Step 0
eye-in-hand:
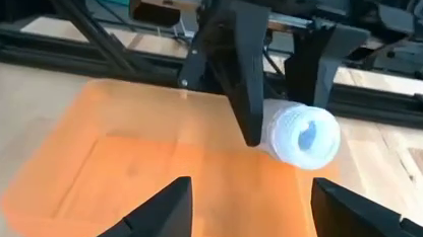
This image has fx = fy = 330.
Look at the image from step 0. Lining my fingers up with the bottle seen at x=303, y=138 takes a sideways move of 0.030 m to the right.
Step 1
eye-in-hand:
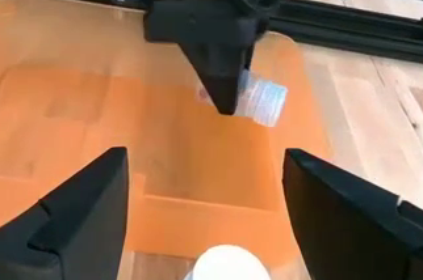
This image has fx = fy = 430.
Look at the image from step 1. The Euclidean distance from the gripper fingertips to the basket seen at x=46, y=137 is 0.238 m.
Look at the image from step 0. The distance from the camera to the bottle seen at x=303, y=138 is 0.170 m.
